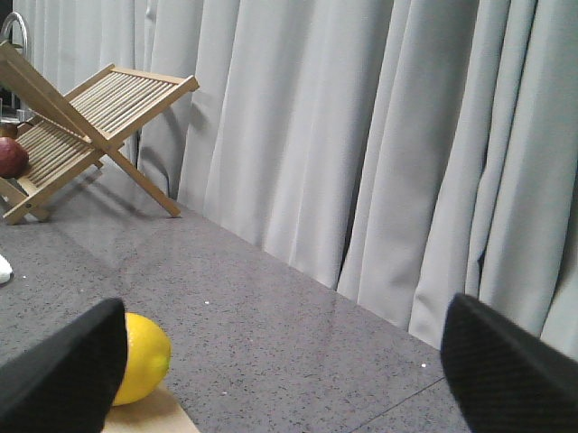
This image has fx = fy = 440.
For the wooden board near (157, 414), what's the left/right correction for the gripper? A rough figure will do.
10 cm left
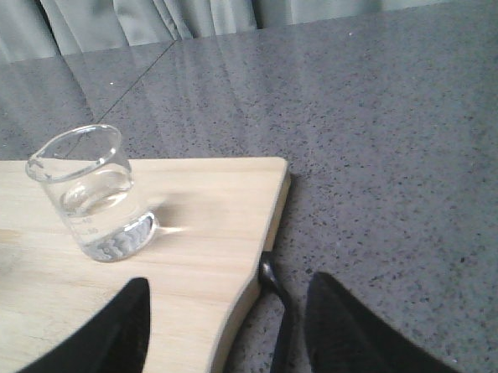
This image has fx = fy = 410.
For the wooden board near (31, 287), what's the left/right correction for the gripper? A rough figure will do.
11 cm left
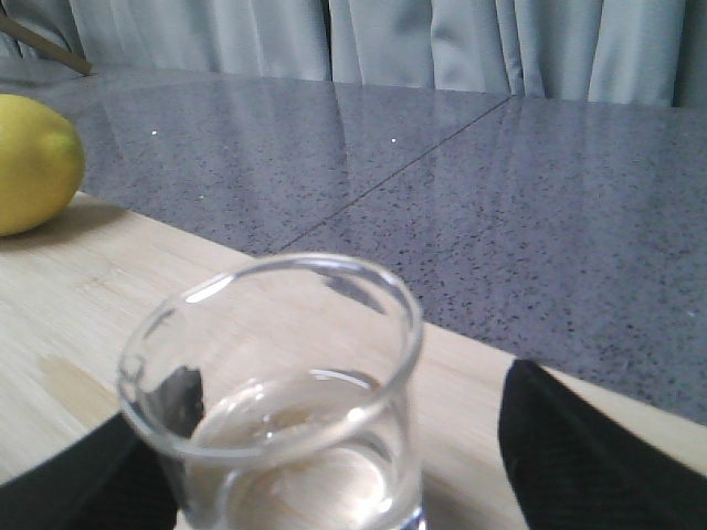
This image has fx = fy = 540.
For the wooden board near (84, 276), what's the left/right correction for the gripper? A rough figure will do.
11 cm left
